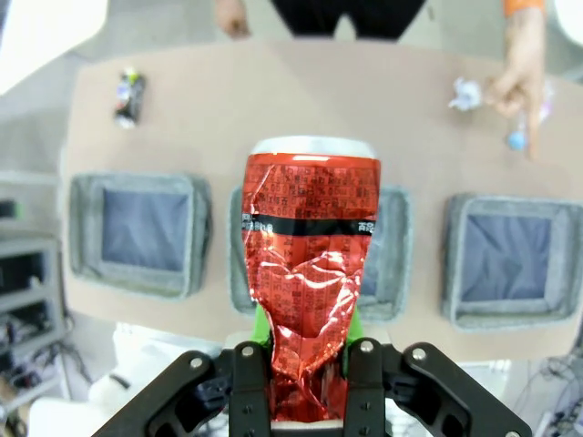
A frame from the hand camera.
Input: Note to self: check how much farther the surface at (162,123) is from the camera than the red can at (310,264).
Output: Looks like 51 centimetres.
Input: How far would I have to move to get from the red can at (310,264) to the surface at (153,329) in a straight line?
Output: 65 centimetres
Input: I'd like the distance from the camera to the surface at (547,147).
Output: I'd say 51 centimetres.
